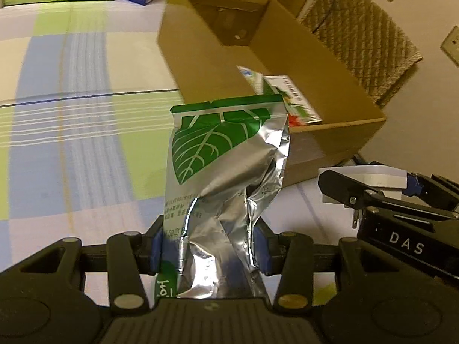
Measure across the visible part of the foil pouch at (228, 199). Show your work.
Real size ≈ 5.1 cm
Edge pixels: (165, 194), (270, 203)
Size in the image = √((270 - 165)² + (203 - 194)²) = 105 px
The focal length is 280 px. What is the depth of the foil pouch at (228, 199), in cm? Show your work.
Distance = focal length · real size / size in the image = 280 · 5.1 / 105 = 13.6 cm
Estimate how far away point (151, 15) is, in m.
0.55
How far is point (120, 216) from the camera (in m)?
0.28
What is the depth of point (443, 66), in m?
0.55
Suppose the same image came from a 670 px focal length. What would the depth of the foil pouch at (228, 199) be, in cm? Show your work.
Distance = focal length · real size / size in the image = 670 · 5.1 / 105 = 32.5 cm
